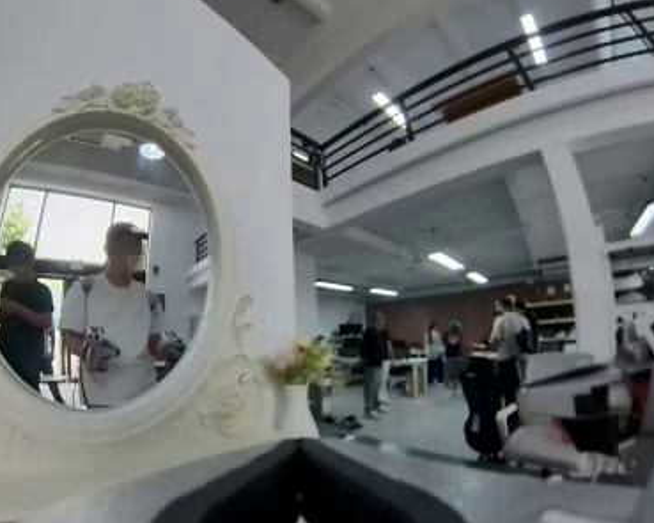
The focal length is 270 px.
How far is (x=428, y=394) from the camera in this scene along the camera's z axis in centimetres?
492.9

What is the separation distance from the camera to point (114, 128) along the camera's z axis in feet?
1.58

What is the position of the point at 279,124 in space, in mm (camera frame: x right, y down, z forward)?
(-149, -464, 868)

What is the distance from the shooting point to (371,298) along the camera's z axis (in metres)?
5.64

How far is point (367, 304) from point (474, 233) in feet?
8.46

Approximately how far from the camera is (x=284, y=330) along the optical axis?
0.69 metres

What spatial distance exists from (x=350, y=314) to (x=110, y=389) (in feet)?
16.90

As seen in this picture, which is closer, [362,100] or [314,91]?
[314,91]

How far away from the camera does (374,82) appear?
479.2cm

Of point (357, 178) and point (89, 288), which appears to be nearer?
point (89, 288)

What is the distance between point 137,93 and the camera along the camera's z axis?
1.689 ft

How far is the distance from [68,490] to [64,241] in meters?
0.46

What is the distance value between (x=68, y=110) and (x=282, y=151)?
1.966ft

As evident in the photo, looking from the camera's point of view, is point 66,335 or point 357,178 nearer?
point 66,335

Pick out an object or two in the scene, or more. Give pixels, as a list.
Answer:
- mirror [93, 293]

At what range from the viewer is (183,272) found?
54.3 centimetres

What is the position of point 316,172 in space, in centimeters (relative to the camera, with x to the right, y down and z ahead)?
(-13.6, -128.3, 386.8)

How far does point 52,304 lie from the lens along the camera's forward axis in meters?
0.34
